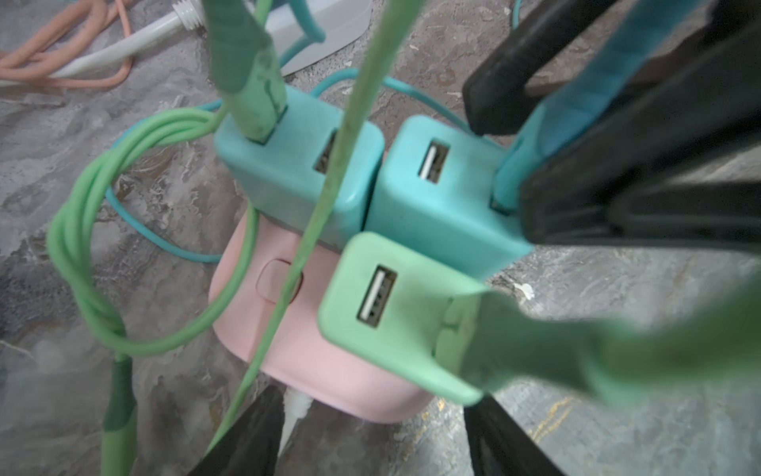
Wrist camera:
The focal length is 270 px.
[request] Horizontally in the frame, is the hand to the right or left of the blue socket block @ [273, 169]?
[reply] right
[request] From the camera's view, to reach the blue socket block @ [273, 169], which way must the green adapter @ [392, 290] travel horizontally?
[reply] left
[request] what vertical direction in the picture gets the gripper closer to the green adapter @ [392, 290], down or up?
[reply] up
